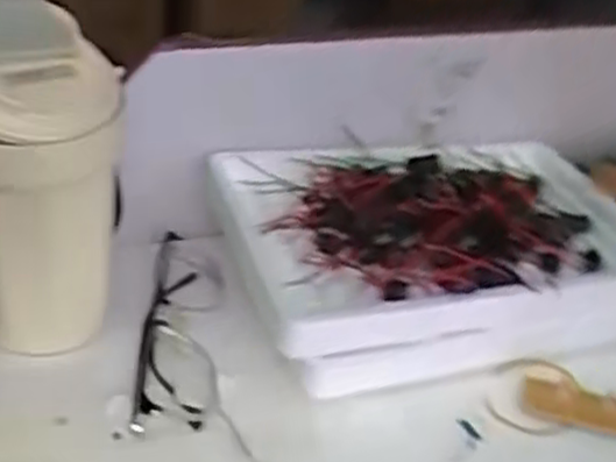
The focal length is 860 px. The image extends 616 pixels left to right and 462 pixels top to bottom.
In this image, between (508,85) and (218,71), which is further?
(508,85)

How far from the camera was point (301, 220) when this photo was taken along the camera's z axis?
473mm

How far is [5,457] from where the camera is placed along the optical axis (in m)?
0.395

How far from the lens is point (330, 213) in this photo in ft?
1.567

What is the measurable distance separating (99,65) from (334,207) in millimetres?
150

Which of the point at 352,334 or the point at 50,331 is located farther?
the point at 50,331

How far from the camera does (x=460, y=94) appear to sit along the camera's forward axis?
0.574 meters

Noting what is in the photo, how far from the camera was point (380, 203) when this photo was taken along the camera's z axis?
1.570 feet

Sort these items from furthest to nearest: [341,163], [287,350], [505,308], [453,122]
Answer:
[453,122], [341,163], [505,308], [287,350]

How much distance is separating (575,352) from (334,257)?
15.8 centimetres

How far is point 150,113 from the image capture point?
0.508 meters

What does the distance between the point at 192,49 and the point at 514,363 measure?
0.250 m

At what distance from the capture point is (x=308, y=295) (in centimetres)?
44.2

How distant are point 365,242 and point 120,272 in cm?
18.9

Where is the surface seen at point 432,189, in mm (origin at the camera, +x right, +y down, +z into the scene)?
(70, -24, 487)

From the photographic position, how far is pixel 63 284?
1.621ft

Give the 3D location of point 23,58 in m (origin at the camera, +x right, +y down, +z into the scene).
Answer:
(-0.125, -0.076, 0.375)

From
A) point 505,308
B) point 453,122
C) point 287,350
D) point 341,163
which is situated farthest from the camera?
point 453,122

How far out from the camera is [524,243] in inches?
18.84

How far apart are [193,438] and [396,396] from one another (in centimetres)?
10.8

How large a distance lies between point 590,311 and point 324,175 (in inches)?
6.61

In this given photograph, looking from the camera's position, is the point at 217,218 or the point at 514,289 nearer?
the point at 514,289

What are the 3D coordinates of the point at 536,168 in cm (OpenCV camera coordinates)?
(14.4, -4.0, 55.0)
